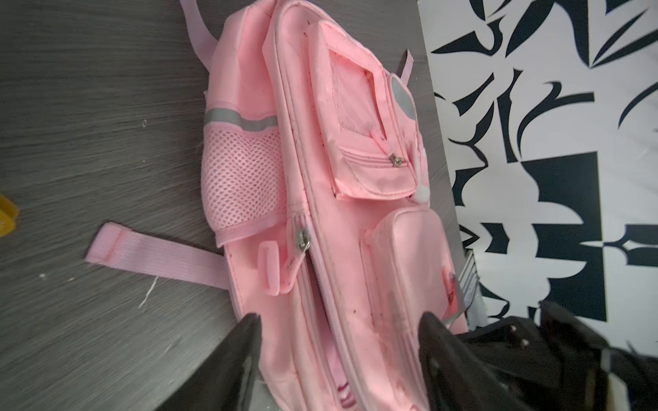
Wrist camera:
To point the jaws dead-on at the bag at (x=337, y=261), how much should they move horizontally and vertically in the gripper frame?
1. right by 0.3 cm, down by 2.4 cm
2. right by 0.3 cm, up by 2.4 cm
1. right by 0.3 cm, down by 2.4 cm
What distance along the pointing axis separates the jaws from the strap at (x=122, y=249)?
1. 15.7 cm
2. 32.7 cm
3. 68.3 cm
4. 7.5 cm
4. 7.5 cm
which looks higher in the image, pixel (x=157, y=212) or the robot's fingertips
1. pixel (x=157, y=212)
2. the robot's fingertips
1. pixel (x=157, y=212)
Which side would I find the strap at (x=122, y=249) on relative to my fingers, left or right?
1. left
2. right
1. left
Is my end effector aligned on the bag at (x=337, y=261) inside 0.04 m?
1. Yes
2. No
1. Yes
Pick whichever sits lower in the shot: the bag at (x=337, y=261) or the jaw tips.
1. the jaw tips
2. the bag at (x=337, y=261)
1. the jaw tips
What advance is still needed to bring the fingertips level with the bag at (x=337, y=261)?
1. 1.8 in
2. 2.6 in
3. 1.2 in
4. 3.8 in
2. 2.6 in
